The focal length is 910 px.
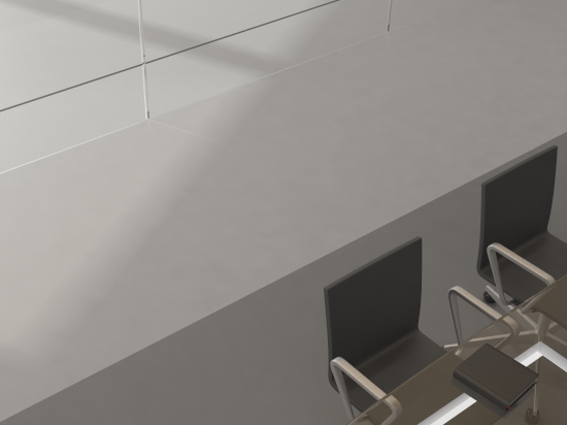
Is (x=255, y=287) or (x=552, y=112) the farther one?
(x=552, y=112)

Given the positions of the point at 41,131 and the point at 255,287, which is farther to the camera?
the point at 41,131

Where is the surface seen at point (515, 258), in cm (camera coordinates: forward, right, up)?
(319, 81, -16)

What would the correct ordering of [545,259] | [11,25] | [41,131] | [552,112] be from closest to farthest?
[545,259], [11,25], [41,131], [552,112]

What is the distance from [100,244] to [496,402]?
2.25 meters

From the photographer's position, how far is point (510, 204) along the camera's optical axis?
3426 mm

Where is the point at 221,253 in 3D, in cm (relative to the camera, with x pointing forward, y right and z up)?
(419, -29, -19)

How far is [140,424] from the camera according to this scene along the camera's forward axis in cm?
336

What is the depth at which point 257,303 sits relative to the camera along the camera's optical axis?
3.92 m

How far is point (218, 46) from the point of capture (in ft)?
17.1

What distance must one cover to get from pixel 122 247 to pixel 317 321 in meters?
1.01

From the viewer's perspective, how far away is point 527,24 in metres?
6.27

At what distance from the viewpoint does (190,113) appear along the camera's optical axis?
17.0ft

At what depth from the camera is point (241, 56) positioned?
17.6 ft

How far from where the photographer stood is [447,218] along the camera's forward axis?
4.45 meters

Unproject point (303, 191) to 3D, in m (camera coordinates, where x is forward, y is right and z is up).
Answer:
(4.61, 0.10, 0.11)

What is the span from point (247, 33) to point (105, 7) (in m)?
0.98

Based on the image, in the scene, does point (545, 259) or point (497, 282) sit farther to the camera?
point (545, 259)

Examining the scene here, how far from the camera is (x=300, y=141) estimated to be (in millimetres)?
4988

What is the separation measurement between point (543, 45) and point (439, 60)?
0.75 meters

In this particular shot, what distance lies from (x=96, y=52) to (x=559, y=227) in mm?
2465

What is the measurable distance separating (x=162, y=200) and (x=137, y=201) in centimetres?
12

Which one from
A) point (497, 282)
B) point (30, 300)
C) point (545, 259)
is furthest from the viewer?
point (30, 300)
